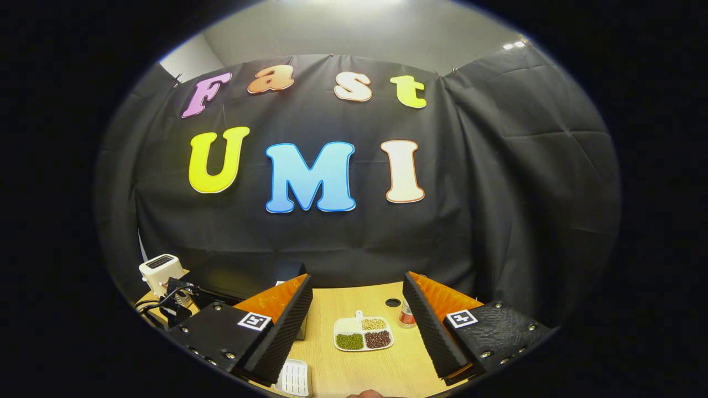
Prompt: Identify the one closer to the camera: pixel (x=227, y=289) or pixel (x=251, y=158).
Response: The nearer one is pixel (x=227, y=289).

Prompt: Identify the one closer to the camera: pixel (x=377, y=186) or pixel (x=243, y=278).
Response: The nearer one is pixel (x=243, y=278).

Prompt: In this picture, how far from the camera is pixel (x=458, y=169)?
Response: It's 690 mm away.

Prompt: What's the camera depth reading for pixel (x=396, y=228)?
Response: 650 mm.

